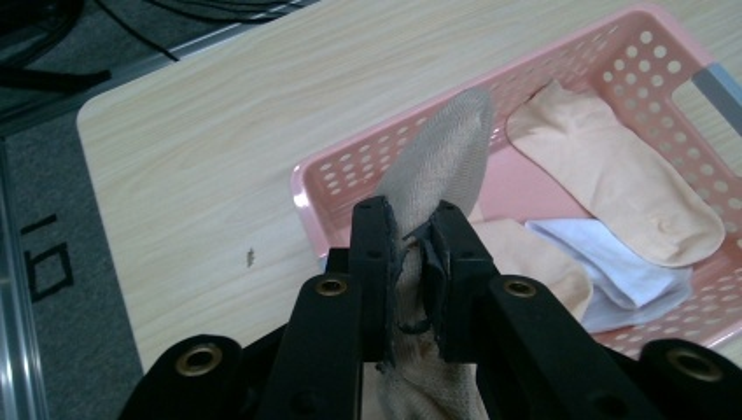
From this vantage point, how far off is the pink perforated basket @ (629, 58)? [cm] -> Depth: 30.3 centimeters.
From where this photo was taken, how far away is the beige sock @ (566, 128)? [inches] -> That's 13.0 inches.
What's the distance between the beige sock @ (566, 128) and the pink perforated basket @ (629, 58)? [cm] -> Somewhere around 6.8 centimeters.
